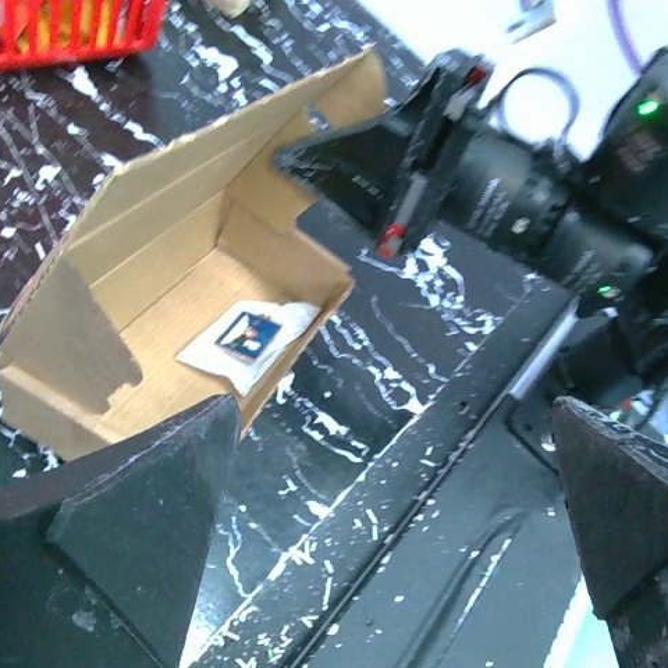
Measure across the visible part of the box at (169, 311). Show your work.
Actual size ≈ 25.2 cm
Endpoints: (61, 455), (367, 52)
Apparent size = sqrt((367 - 61)^2 + (455 - 52)^2) = 506 px
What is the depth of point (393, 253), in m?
0.294
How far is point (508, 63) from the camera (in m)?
0.647
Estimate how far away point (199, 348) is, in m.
0.333
